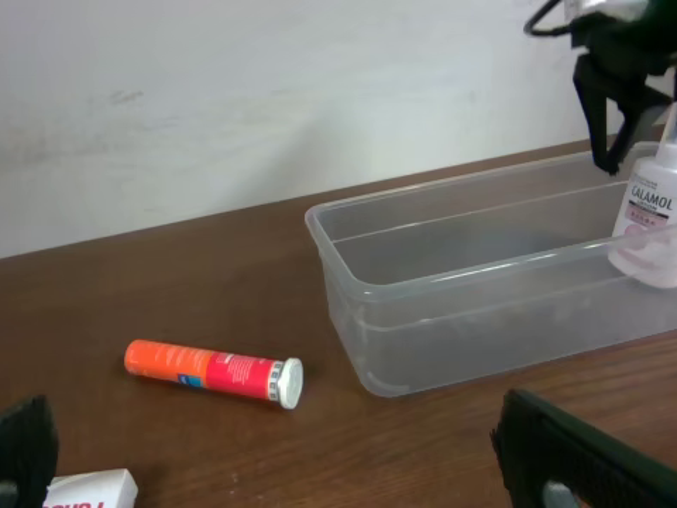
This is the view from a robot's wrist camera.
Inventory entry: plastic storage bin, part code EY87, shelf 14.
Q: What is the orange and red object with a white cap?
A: A cylindrical tube
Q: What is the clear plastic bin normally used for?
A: It is used for storing or carrying items.
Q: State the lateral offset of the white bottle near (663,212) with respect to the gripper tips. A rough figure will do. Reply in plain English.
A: Roughly 287 mm to the right.
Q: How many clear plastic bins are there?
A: One
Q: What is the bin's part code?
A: The bin's part code is EY87.
